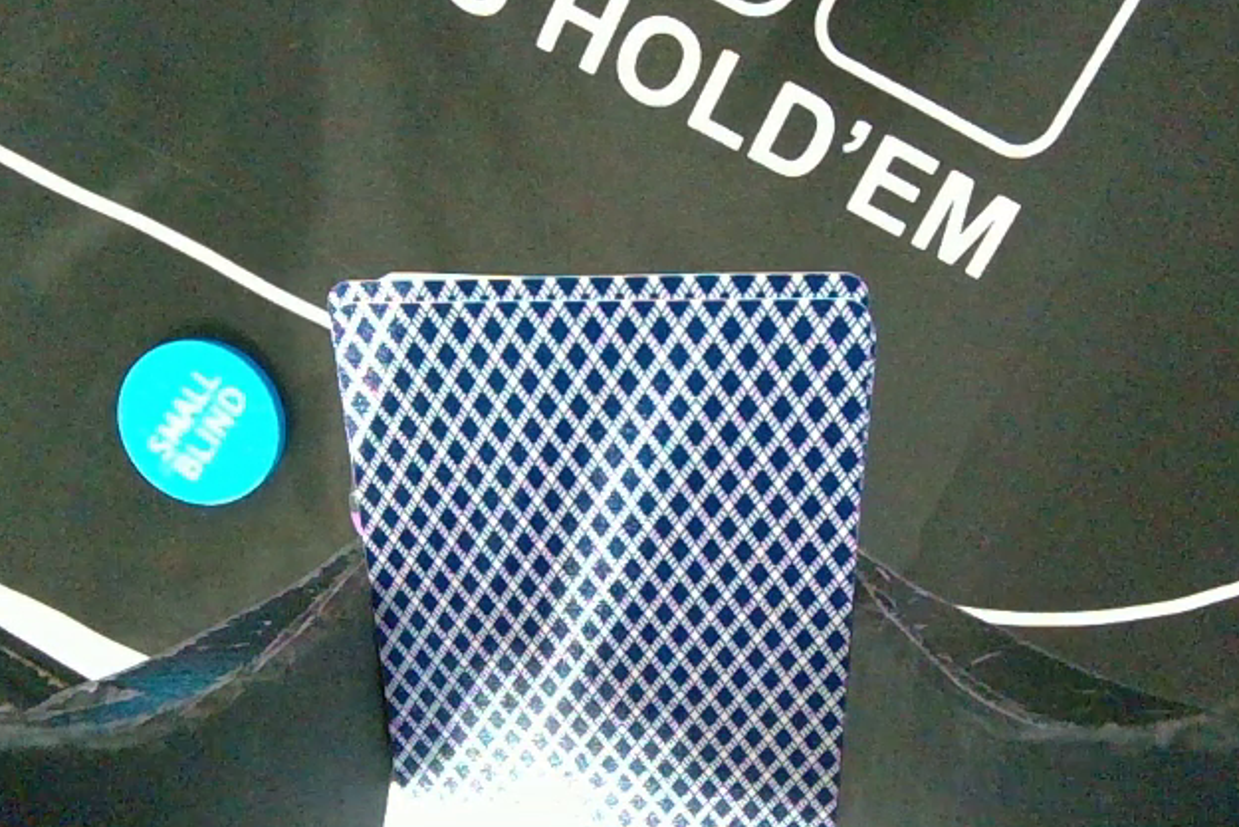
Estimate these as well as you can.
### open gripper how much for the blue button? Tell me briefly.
roughly 0.052 metres

